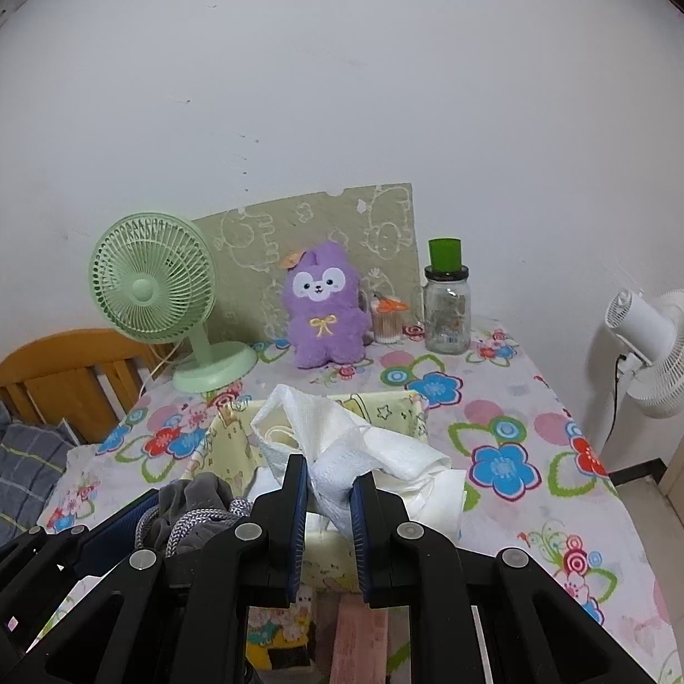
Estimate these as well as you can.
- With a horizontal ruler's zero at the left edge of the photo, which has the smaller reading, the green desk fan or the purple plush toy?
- The green desk fan.
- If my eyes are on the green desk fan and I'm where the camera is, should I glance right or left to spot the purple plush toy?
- Right.
